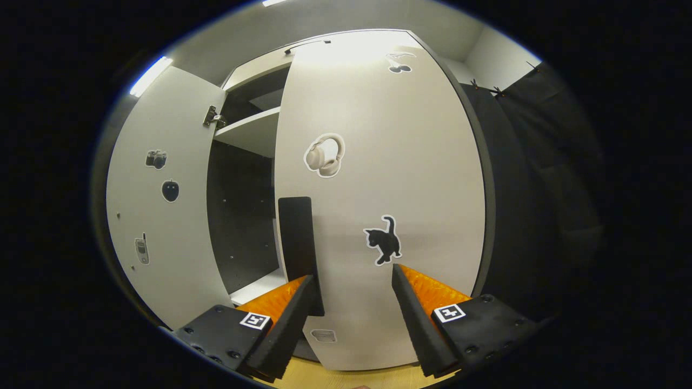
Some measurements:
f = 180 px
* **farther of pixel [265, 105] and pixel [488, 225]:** pixel [265, 105]
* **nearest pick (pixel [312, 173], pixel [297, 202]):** pixel [297, 202]
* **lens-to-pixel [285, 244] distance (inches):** 6.3
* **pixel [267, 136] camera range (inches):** 14.8
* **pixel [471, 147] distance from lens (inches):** 6.6
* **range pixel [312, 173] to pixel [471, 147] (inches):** 7.9
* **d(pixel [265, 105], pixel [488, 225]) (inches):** 25.8
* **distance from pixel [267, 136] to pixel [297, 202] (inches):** 12.6
